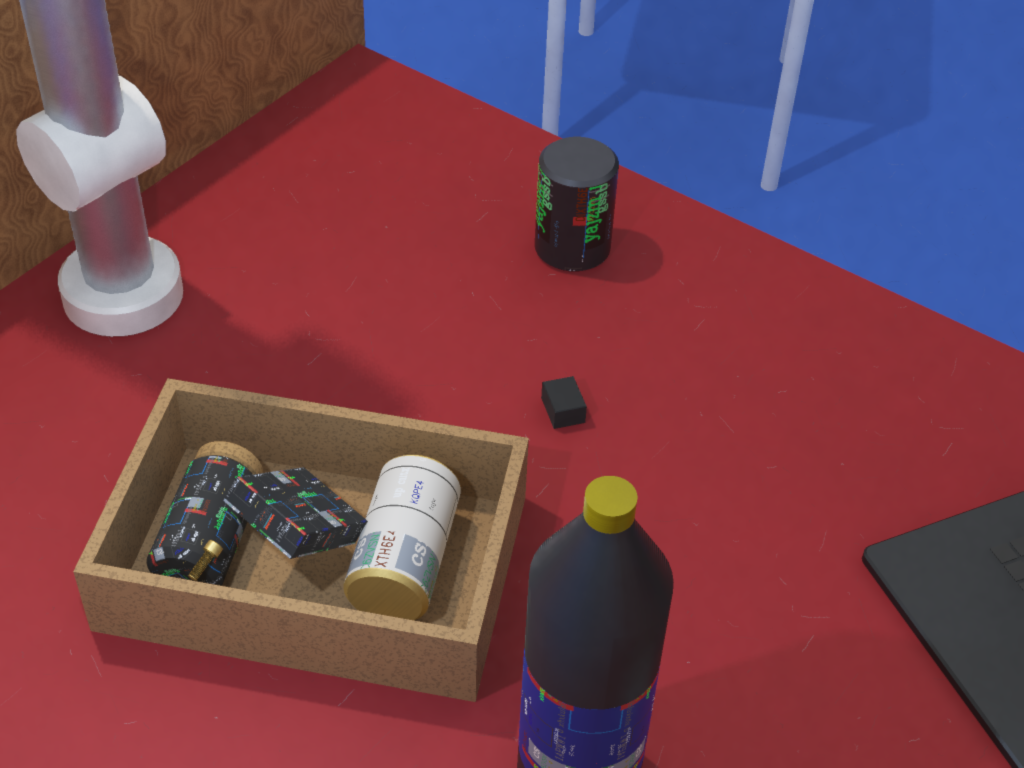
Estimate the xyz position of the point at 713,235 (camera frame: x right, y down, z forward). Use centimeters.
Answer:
(19.8, -14.6, 151.8)

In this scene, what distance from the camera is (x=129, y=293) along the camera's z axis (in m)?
1.385

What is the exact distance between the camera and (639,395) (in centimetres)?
136.5

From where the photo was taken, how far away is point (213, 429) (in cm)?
127.8

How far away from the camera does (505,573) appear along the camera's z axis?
1.214m

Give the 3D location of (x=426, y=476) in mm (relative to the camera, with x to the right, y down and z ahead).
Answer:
(-67, 72, 1204)

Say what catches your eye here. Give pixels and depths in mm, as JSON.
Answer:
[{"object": "box", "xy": [295, 511], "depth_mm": 1133}, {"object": "can", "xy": [575, 203], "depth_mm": 1410}]

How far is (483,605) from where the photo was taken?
1.113 metres

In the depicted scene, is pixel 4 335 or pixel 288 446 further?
pixel 4 335

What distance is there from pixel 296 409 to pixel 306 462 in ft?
0.210

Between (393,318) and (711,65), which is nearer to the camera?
(393,318)

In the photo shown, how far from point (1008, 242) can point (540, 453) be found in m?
1.479

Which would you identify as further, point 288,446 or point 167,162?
point 167,162

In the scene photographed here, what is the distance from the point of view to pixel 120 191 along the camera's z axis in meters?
1.311

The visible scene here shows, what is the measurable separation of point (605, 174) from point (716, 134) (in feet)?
4.448

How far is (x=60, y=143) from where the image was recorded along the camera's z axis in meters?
1.245

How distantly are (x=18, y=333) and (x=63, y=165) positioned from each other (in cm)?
20.9

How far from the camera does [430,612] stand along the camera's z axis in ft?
3.918
